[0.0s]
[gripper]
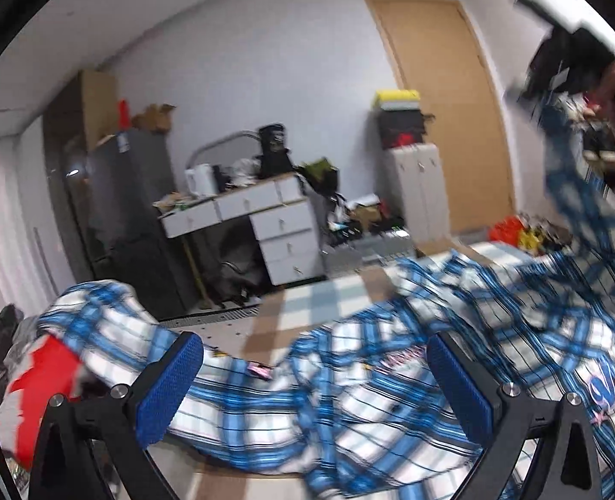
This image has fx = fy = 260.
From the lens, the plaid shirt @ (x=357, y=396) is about 0.9 ft away.
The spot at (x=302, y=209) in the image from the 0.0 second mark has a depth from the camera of 4.7 ft.
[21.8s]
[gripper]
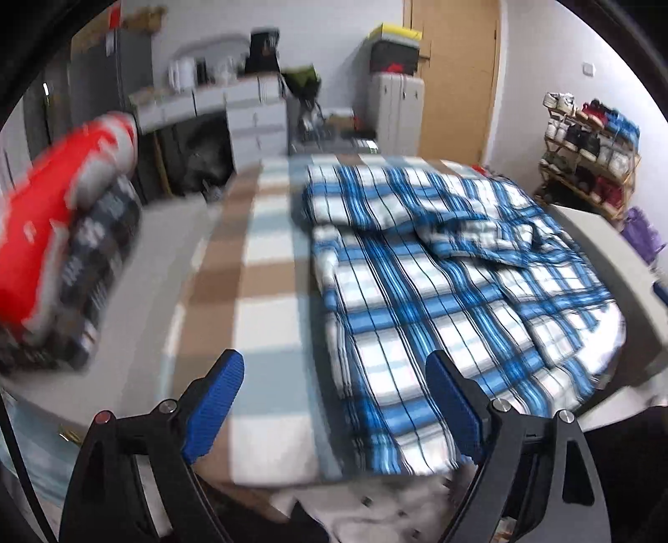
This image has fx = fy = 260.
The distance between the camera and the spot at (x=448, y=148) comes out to 6.0 ft.
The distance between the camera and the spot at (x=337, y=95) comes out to 4.7 ft.
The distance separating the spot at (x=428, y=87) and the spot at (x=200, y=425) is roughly 7.2 ft.
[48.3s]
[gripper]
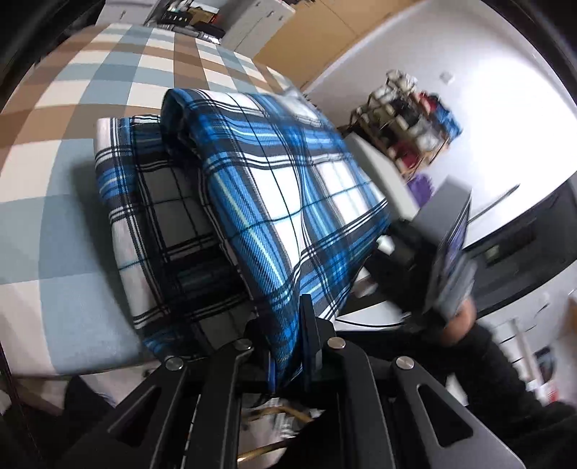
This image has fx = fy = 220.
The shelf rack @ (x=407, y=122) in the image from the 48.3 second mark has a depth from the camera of 3.8 ft.
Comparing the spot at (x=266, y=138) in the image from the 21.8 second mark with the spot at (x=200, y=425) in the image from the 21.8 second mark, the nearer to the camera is the spot at (x=200, y=425) in the image from the 21.8 second mark.
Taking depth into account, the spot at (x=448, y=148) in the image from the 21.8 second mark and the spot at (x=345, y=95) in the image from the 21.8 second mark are 3.3 ft apart.
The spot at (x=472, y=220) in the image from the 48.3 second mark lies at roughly 3.7 ft from the camera.
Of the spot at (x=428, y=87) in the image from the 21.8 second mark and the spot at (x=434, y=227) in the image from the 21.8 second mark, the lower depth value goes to the spot at (x=434, y=227) in the image from the 21.8 second mark.
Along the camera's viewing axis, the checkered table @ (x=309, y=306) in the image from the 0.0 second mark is 1.7 ft out.
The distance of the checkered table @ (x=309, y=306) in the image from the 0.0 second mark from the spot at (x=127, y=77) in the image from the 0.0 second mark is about 8.3 ft.
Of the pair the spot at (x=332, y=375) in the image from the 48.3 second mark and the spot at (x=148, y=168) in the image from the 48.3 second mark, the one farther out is the spot at (x=148, y=168) in the image from the 48.3 second mark.
